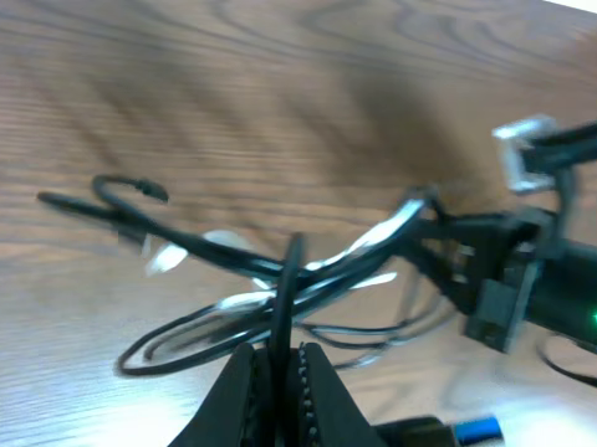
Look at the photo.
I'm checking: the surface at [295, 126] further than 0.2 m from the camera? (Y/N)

Y.

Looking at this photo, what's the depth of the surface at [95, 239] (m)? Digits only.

0.334

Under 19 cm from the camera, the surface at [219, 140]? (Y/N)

N.

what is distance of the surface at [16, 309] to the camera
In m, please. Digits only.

0.302

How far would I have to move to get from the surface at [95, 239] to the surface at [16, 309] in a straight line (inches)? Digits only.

3.1

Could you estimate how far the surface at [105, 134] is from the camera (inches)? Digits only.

13.7

